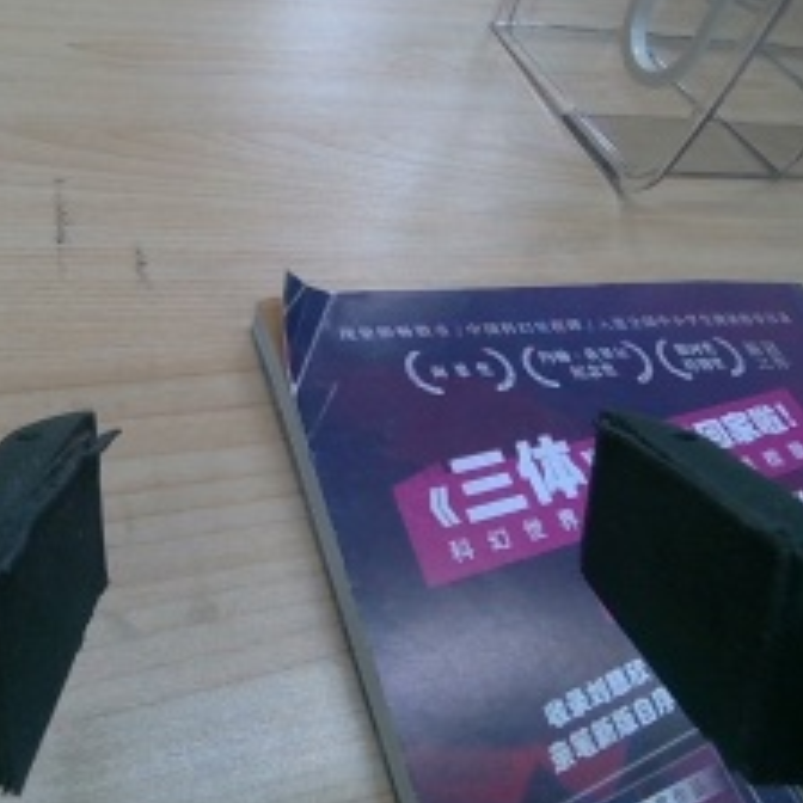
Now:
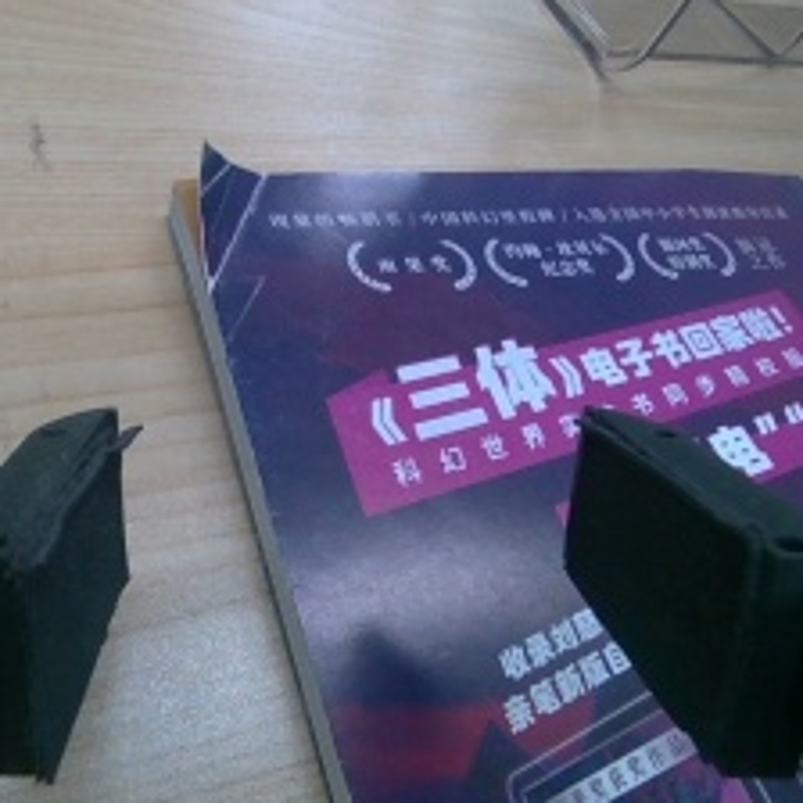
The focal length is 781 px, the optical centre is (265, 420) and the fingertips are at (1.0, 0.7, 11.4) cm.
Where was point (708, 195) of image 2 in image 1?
[718, 303]
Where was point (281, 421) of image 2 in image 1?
[355, 506]
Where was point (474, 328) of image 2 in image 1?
[515, 425]
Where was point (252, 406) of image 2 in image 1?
[332, 494]
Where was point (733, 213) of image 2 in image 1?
[741, 319]
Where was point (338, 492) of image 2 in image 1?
[405, 567]
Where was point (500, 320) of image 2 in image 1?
[536, 418]
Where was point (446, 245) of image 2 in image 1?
[488, 353]
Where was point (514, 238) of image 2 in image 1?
[547, 345]
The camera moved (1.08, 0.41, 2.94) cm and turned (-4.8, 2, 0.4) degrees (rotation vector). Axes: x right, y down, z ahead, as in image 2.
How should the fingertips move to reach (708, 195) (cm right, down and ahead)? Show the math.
Match in image 1: (718, 303)
Lens distortion: small
Corrected for the turn = (718, 303) rotated by (4.8, -2, -0.4) degrees = (688, 235)
Shift in y = 235 - 195 = 40 px
Pixels from centre = 235 - 420 = -185 px
Depth = (focal length × move down - pixels from centre × move ahead) / shift = (781 × 0.41 - (-185) × 2.94) / 40 = (320.21 - (-543.9)) / 40 = 864.11 / 40 = 21.6 cm
Right of the camera ≈ 12.4 cm
Down from the camera ≈ -6.3 cm
Offset = (right, down, depth) - fingertips = (12.4, -6.3, 21.6) - (1.0, 0.7, 11.4) = (11.4, -7.0, 10.2) cm
Between the fingers? no
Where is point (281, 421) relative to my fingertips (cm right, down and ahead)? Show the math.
Match in image 1: (355, 506)
Lens distortion: small
Corrected for the turn = (355, 506) rotated by (4.8, -2, -0.4) degrees = (327, 440)
Shift in x = 327 - 281 = 46 px
Pixels from centre = 327 - 265 = 62 px
Depth = (focal length × move right - pixels from centre × move ahead) / shift = (781 × 1.08 - 62 × 2.94) / 46 = (843.48 - 182.28) / 46 = 661.2 / 46 = 14.4 cm
Right of the camera = (x - centre x) × depth / focal length = (281 - 265) × 14.4 / 781 = 0.3 cm
Down from the camera = (y - centre y) × depth / focal length = (421 - 420) × 14.4 / 781 = 0.0 cm
Offset = (right, down, depth) - fingertips = (0.3, 0.0, 14.4) - (1.0, 0.7, 11.4) = (-0.7, -0.7, 3.0) cm
Between the fingers? no
